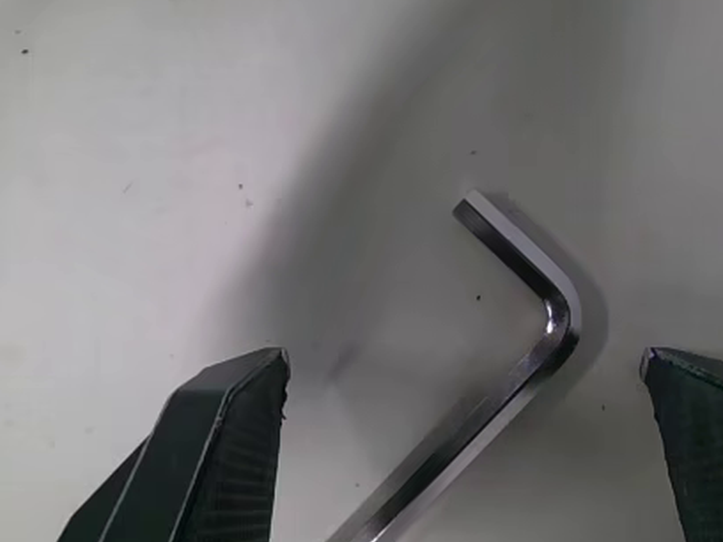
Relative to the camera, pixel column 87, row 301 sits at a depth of 11.7 centimetres.
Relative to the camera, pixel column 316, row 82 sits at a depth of 11.1 centimetres.
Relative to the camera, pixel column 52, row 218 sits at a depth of 11.8 centimetres.
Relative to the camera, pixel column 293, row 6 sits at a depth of 11.1 centimetres.
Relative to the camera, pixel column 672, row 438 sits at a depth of 8.7 centimetres.
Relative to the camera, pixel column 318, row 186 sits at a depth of 11.1 centimetres.
